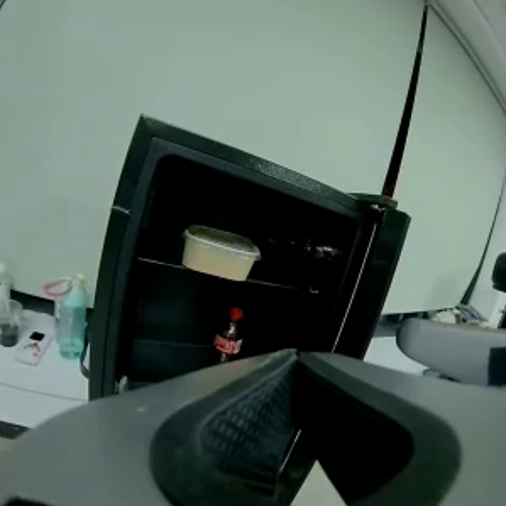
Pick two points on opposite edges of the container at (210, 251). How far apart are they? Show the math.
Physical span ≈ 10.2 cm
Edges: (184, 244), (253, 262)
Span in pixels = sqrt((253 - 184)^2 + (262 - 244)^2) = 71 px
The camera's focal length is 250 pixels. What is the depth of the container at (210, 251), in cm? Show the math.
Distance from the camera = focal length * physical span / span in pixels = 250 * 10.2 / 71 = 35.9 cm
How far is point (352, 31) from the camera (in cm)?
101.6
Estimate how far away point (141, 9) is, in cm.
62.7
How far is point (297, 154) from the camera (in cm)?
98.4
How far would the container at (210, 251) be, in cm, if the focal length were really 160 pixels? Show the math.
Distance from the camera = focal length * physical span / span in pixels = 160 * 10.2 / 71 = 23.0 cm
